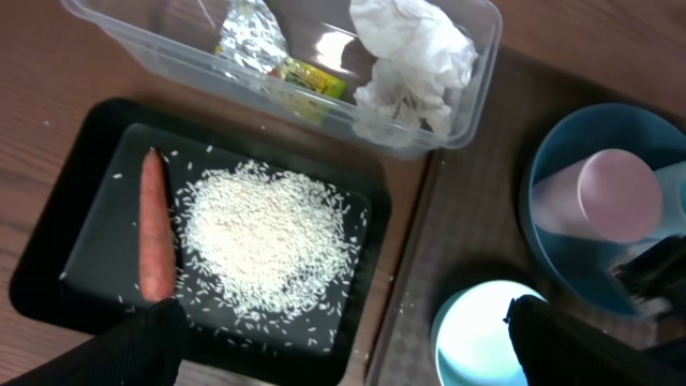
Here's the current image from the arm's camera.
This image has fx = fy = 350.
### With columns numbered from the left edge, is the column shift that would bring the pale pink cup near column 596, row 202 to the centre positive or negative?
negative

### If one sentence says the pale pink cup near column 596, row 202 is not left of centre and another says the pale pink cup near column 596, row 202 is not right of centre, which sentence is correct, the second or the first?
the first

